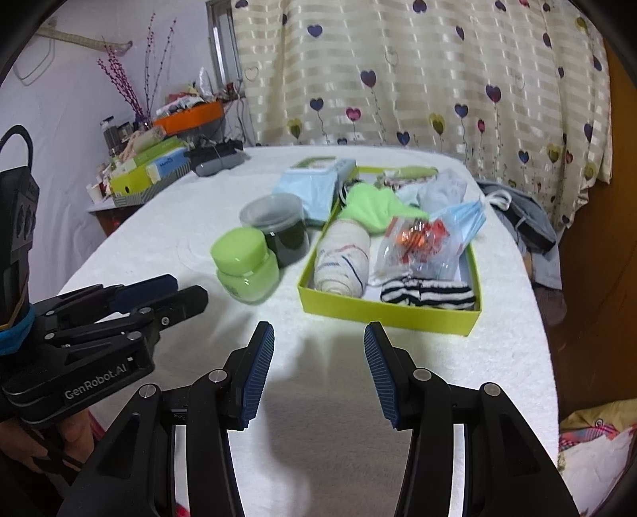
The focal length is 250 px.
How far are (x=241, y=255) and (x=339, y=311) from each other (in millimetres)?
93

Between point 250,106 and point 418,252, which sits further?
point 250,106

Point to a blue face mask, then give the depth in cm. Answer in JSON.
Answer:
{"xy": [468, 215], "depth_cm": 19.1}

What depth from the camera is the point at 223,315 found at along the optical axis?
0.224 m

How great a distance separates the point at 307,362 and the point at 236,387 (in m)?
0.116

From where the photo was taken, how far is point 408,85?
54.8 centimetres

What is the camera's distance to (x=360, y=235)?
0.712 feet

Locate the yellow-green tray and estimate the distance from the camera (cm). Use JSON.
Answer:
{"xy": [388, 312], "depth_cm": 18.0}

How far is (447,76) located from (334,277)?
74.7cm

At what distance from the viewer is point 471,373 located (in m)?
0.149

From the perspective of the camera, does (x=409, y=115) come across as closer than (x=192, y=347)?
No

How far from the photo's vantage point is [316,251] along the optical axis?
0.228 meters

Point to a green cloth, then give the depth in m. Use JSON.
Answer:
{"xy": [372, 207], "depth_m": 0.234}

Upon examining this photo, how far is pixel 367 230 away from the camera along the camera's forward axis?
229 millimetres

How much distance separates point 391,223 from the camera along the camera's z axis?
0.204 m

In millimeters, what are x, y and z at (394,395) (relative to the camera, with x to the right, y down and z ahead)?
(25, 42, 70)

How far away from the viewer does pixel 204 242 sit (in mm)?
328

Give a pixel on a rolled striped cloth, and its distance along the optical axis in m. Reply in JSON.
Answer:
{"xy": [343, 255], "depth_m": 0.197}

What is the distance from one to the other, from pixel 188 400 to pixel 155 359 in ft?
0.585

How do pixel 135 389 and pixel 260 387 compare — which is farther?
pixel 135 389

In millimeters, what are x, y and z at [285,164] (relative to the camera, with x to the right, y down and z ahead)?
(-72, -235, 529)
